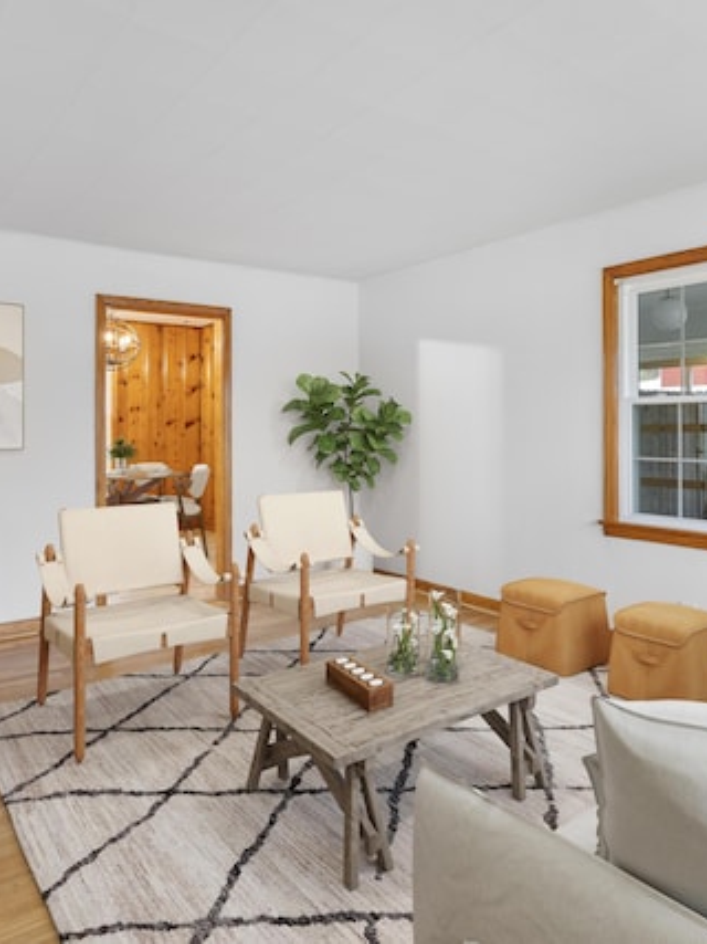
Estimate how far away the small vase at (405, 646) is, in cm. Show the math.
Endpoints: (406, 607), (402, 675)
Real span: about 25.3 cm
Apparent span = sqrt((406 - 402)^2 + (675 - 607)^2) = 68 px
Focal length: about 700 px
Distance from the camera = focal length * real span / apparent span = 700 * 25.3 / 68 = 260.4 cm
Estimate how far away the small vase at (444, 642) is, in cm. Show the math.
Endpoints: (443, 591), (441, 683)
Real span: about 33.1 cm
Apparent span = sqrt((443 - 441)^2 + (683 - 591)^2) = 92 px
Distance from the camera = focal length * real span / apparent span = 700 * 33.1 / 92 = 251.8 cm
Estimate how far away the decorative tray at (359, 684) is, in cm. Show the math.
Endpoints: (324, 665), (393, 703)
Real span: about 25.6 cm
Apparent span = sqrt((393 - 324)^2 + (703 - 665)^2) = 79 px
Distance from the camera = focal length * real span / apparent span = 700 * 25.6 / 79 = 226.8 cm
